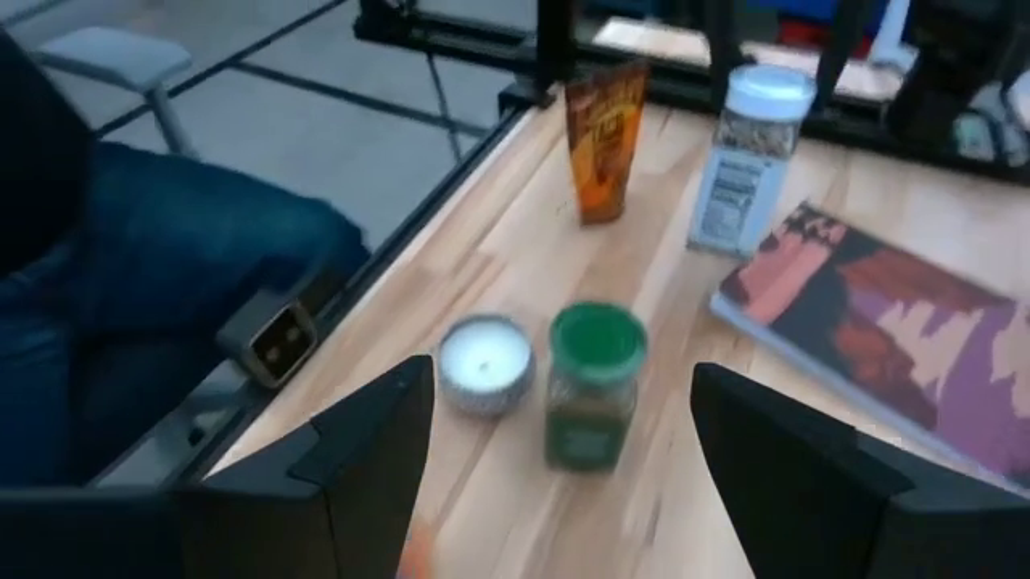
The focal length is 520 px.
Someone meant to say 'the right one' of the white-lidded jar @ (770,95) and the bagel-seasoning jar @ (599,336), as the camera sees them, but said 'the left one' by mistake. Which did they intend, the bagel-seasoning jar @ (599,336) or the white-lidded jar @ (770,95)?
(a) the white-lidded jar
(b) the bagel-seasoning jar
Answer: a
Camera's view: is rightward or leftward the way to push the white-lidded jar @ (770,95) so it ends up touching the bagel-seasoning jar @ (599,336)?
(a) leftward
(b) rightward
Answer: a
